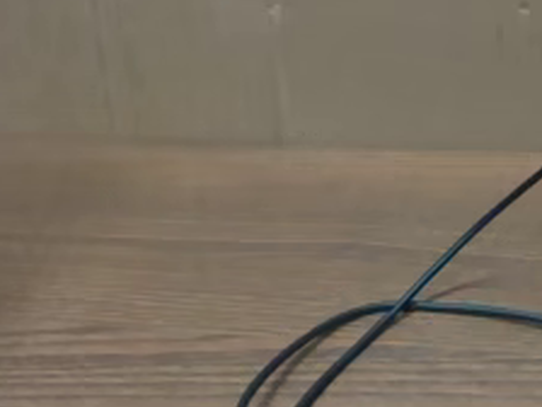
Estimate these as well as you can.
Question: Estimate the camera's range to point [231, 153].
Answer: 64.9 centimeters.

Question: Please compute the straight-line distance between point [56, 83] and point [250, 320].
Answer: 34.6 centimeters.

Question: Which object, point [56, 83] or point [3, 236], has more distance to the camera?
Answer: Point [56, 83].

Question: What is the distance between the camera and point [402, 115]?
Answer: 61.9 centimeters.

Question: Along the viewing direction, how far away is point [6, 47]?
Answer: 69.3 centimeters.

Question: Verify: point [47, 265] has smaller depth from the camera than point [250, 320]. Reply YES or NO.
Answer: NO.

